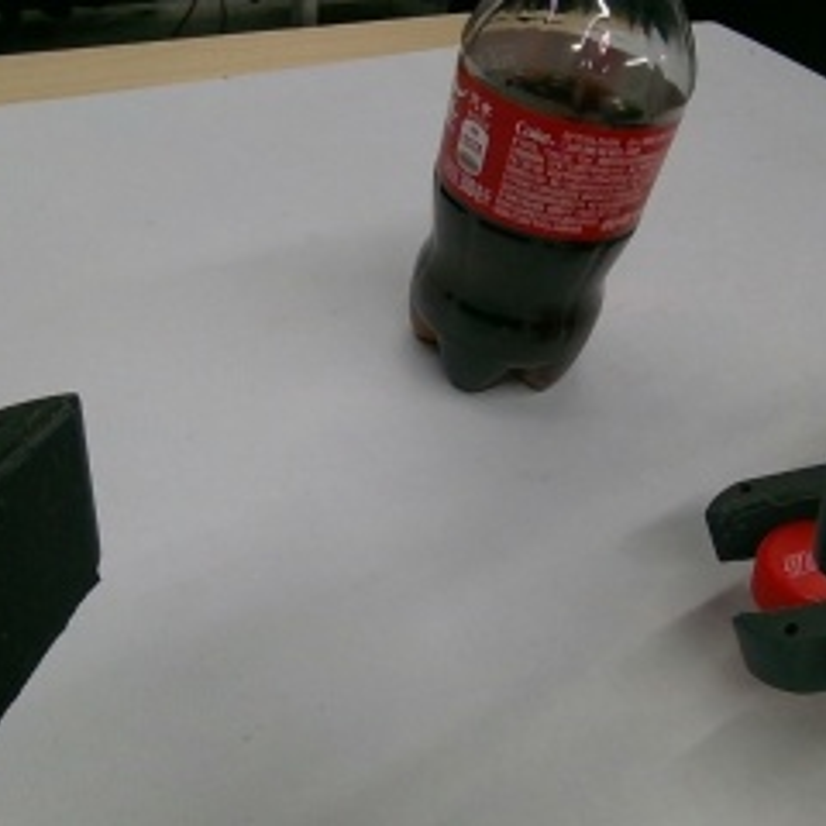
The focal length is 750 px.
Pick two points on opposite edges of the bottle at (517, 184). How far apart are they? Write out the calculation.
Actual size ≈ 6.0 cm
Endpoints: (435, 167), (640, 210)
Size in pixels = √((640 - 435)² + (210 - 167)²) = 209 px
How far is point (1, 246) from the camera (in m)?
0.267
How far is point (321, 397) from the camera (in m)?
0.240
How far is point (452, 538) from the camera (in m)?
0.211
